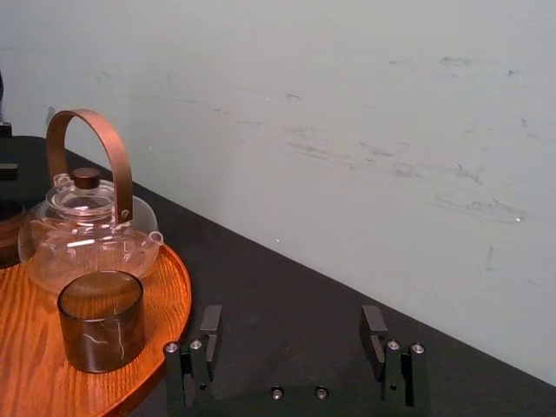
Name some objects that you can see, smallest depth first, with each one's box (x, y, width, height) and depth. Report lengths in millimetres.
round wooden tray: [0, 245, 192, 172]; 278 mm
brown glass cup: [57, 271, 87, 102]; 336 mm
clear glass teapot: [18, 109, 145, 185]; 345 mm

